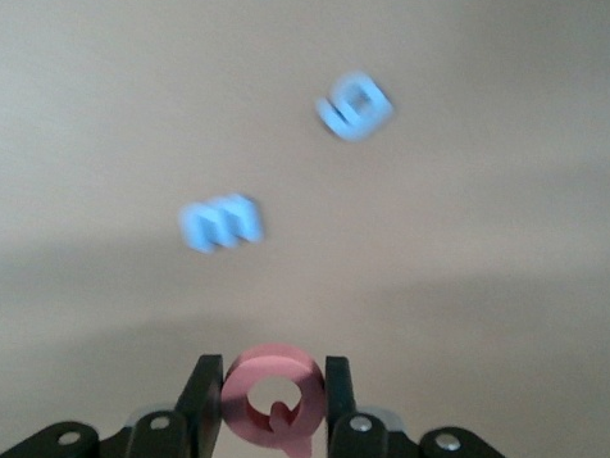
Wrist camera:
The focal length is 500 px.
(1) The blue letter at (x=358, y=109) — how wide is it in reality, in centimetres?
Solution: 3.1
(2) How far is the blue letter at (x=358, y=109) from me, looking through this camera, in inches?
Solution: 10.3
